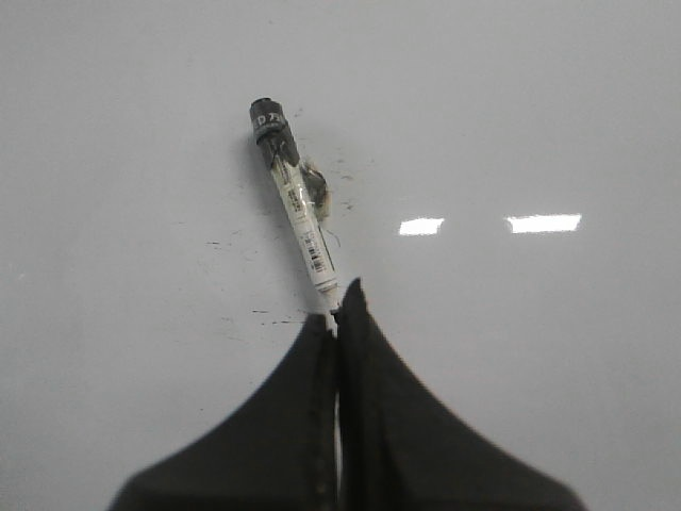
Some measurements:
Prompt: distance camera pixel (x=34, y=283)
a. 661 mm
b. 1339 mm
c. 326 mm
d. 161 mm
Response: c

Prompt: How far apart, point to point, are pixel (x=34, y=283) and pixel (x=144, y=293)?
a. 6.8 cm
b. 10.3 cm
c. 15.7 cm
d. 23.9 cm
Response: a

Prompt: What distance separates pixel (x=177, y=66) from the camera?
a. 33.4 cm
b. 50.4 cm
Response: a

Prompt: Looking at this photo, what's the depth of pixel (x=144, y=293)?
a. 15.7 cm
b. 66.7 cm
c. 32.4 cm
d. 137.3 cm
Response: c

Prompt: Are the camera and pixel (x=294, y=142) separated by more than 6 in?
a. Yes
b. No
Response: a

